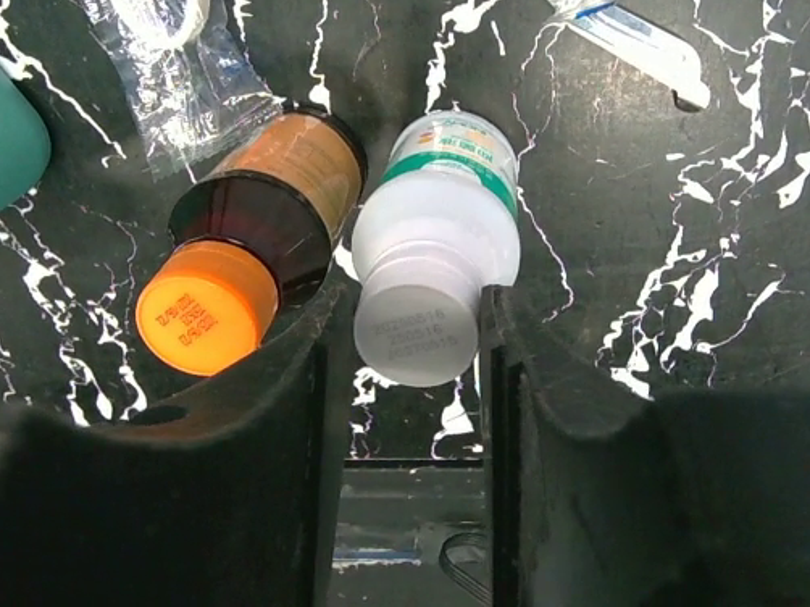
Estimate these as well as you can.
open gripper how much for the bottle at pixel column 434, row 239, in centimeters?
4.4

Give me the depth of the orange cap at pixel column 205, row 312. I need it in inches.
5.6

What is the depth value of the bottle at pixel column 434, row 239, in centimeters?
15.4

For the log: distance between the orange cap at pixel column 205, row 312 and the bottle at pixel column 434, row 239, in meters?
0.055

